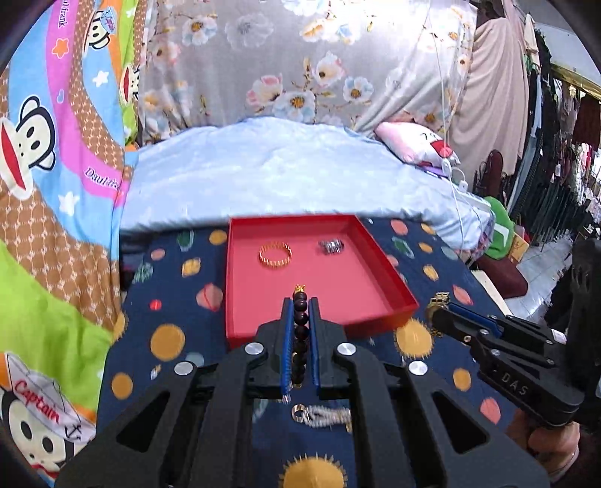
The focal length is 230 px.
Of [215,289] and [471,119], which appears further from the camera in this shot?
[471,119]

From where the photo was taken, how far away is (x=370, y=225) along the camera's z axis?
1.659ft

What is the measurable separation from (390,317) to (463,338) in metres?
0.137

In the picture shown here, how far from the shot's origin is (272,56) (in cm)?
80.0

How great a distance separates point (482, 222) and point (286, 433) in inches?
34.09

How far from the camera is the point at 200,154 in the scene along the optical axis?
0.727 m

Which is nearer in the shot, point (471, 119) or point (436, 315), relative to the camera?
point (436, 315)

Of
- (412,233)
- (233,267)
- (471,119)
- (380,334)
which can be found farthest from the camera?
(471,119)

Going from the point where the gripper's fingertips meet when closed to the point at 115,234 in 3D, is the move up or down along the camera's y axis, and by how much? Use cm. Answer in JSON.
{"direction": "up", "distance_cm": 5.5}

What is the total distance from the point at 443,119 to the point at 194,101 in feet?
4.445

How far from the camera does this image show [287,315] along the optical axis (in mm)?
102

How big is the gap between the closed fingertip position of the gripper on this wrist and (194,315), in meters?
0.225

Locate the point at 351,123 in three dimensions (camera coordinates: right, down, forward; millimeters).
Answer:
(283, -667, 1134)

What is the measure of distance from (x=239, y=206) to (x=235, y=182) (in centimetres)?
12.1

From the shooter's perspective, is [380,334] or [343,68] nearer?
[380,334]

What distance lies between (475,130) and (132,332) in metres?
1.642

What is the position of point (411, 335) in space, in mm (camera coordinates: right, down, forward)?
(162, 133, 288)

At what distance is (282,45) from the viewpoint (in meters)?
0.766

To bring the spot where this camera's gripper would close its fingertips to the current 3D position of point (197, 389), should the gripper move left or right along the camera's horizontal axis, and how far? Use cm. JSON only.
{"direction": "left", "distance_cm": 3.2}

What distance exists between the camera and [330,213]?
1.600 feet

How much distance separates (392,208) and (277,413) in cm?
50.2

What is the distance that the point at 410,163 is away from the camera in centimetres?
93.8

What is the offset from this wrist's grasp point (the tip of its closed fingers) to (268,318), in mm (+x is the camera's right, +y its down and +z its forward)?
(-43, 66, 170)

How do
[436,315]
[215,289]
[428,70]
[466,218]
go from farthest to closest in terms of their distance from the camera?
[428,70] > [466,218] > [215,289] > [436,315]

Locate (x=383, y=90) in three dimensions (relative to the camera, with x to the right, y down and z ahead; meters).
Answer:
(0.445, -0.822, 0.980)

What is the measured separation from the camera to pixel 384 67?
88.1cm

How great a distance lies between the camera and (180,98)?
84.4 cm
